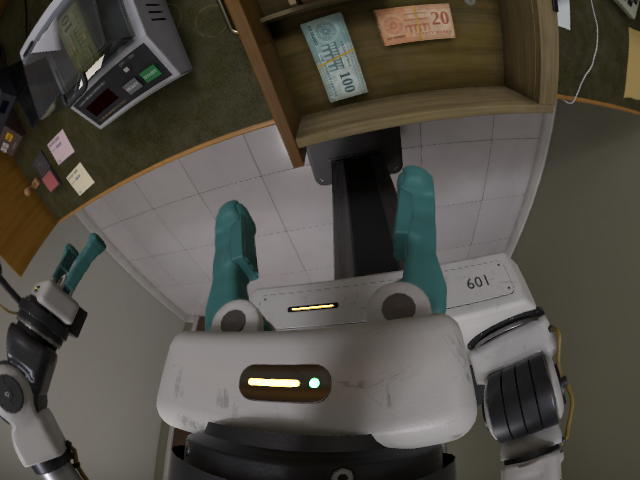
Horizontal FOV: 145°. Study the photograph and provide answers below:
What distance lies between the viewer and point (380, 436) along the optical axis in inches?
1.29

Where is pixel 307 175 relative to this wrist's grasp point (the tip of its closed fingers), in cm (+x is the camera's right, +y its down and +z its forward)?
(-7.1, -34.2, 126.2)

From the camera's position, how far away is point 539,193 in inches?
47.46

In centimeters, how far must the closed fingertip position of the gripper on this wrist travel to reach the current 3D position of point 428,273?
6.7

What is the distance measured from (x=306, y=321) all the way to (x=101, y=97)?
20.86 inches

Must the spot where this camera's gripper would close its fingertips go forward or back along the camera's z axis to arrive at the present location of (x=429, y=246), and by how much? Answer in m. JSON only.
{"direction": "back", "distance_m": 0.044}

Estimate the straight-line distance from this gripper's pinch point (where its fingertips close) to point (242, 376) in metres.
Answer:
0.092

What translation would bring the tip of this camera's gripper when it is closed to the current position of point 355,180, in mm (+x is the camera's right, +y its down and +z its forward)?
(129, -197, 775)

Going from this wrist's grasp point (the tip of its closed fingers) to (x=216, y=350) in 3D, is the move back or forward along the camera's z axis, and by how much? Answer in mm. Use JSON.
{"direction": "back", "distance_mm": 70}

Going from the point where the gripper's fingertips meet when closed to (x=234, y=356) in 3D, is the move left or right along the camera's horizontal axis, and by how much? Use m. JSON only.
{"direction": "left", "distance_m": 0.019}

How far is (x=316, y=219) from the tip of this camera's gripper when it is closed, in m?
1.501

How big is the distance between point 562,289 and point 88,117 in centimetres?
219.2

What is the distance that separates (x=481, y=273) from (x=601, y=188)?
1258 mm

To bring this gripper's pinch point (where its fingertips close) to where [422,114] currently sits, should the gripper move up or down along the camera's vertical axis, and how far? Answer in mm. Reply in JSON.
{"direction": "up", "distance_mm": 160}

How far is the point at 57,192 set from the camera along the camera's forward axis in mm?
528

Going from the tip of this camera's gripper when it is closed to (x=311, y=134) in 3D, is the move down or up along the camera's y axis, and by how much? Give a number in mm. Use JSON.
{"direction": "up", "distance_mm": 134}

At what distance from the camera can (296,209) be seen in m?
1.562

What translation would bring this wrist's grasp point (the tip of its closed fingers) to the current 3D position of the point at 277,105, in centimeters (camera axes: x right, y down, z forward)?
(-5.9, -16.4, 18.7)

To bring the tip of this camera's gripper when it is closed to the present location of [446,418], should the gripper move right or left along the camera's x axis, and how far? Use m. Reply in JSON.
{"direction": "right", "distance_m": 0.021}

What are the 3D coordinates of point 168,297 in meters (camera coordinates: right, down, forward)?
(-1.739, 0.660, 2.488)
